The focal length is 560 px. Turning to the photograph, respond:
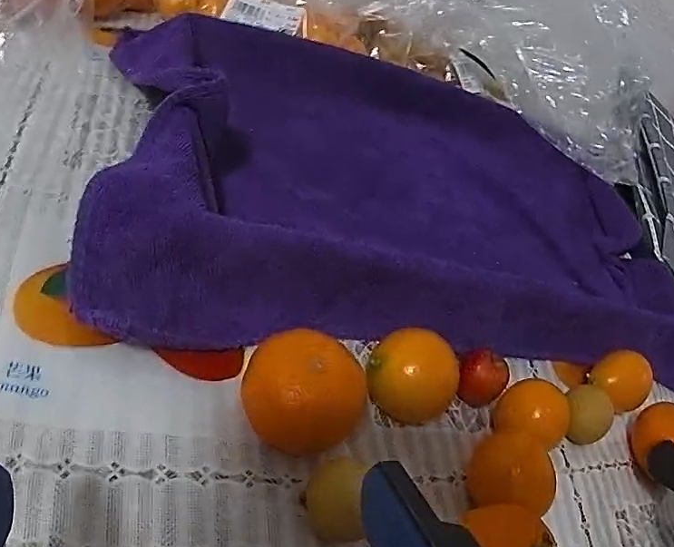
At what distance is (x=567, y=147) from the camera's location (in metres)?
0.413

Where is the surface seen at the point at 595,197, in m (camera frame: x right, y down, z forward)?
(0.206, -0.061, 0.403)

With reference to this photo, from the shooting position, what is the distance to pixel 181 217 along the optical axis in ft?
0.574

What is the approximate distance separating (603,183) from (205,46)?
309mm

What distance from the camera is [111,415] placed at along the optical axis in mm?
155

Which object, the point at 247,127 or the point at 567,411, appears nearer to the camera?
the point at 567,411

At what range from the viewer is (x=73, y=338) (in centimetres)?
16.7

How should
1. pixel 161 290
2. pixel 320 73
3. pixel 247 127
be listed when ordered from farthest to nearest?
pixel 320 73 → pixel 247 127 → pixel 161 290

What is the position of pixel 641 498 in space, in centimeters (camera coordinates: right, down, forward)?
(16.0, 10.3, 23.3)

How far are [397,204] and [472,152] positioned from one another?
0.125 metres

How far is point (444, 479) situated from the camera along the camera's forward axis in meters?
0.193

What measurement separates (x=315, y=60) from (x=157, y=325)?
0.782 feet

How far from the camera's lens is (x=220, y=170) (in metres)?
0.256

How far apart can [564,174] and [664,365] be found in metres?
0.171

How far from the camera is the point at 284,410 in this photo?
0.160 meters

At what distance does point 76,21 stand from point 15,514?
13.34 inches

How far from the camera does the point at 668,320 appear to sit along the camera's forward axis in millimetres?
288

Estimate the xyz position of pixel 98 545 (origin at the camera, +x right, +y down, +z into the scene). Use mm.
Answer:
(-61, 73, 126)

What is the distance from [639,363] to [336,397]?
0.607ft

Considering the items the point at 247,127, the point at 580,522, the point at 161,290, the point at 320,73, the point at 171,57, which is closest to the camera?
the point at 161,290

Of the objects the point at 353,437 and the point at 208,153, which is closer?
the point at 353,437

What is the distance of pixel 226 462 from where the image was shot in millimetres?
162
